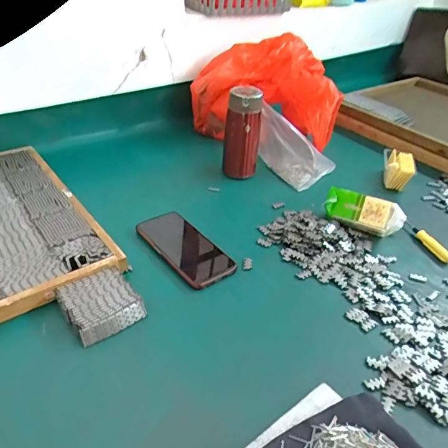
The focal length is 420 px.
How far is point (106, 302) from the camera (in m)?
0.495
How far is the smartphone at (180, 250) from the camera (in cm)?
61.4
